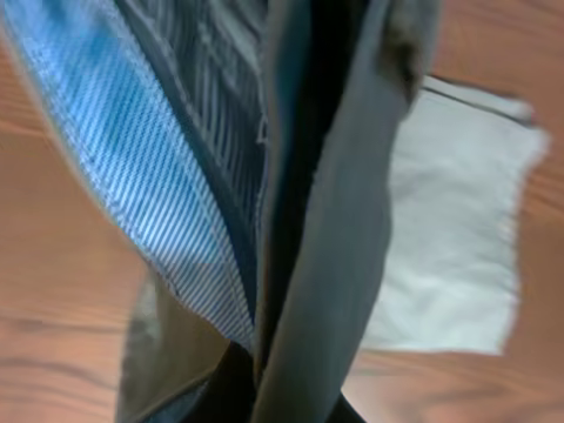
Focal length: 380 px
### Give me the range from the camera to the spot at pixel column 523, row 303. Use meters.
0.403

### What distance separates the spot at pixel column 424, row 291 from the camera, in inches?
15.7

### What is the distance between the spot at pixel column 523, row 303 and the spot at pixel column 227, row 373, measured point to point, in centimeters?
43.1

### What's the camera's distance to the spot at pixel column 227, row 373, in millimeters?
68

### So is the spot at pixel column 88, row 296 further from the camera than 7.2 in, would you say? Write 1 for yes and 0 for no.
1

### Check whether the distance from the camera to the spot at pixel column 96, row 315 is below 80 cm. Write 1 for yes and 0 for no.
1

